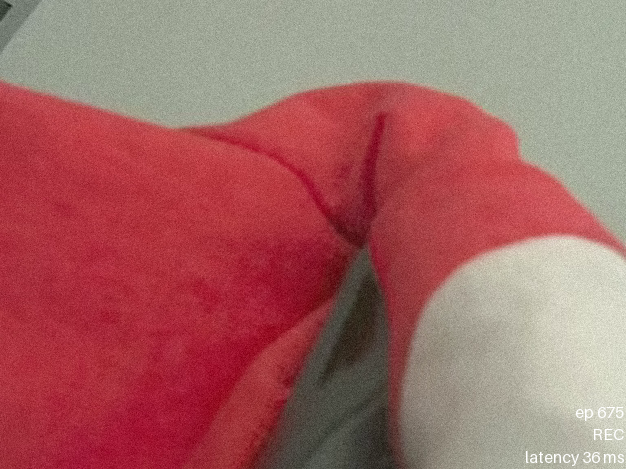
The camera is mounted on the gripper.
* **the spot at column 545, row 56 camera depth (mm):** 639
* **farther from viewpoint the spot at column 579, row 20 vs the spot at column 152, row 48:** spot at column 579, row 20
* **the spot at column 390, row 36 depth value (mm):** 574
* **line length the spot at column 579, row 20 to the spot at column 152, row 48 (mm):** 340
